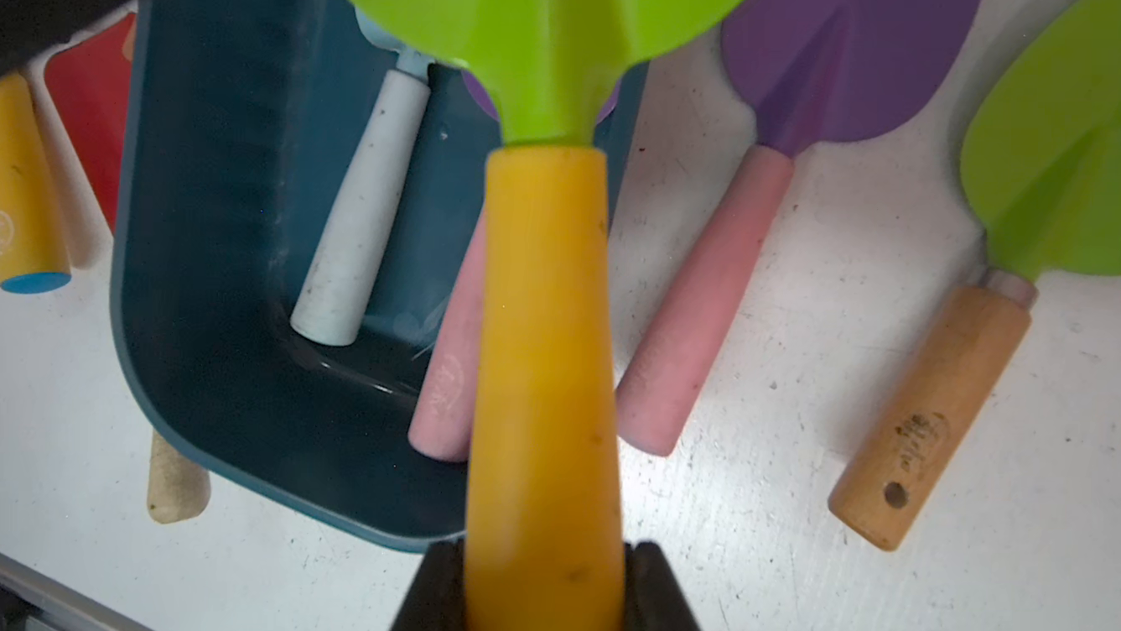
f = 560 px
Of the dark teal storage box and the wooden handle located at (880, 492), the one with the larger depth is the dark teal storage box.
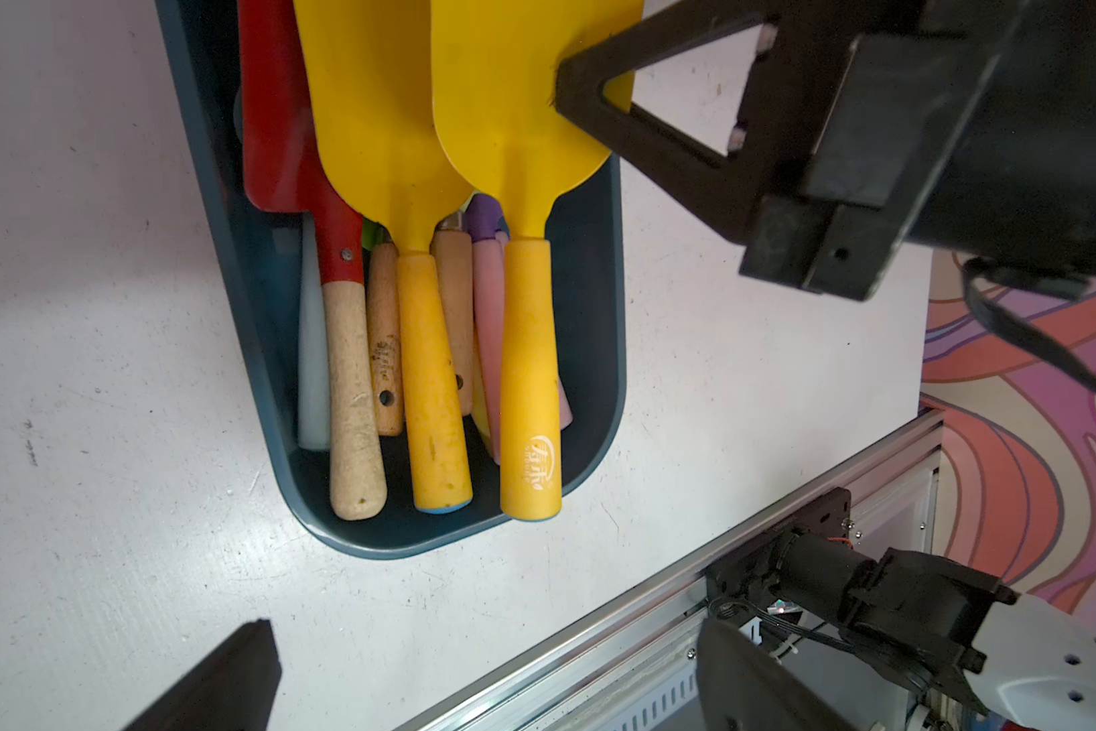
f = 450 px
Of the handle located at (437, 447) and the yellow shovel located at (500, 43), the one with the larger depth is the handle.
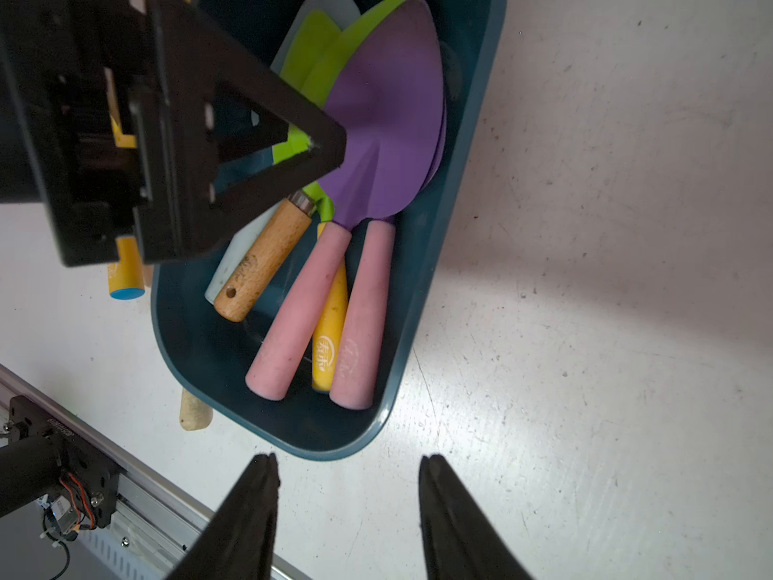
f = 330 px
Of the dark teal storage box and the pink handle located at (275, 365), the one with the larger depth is the dark teal storage box.
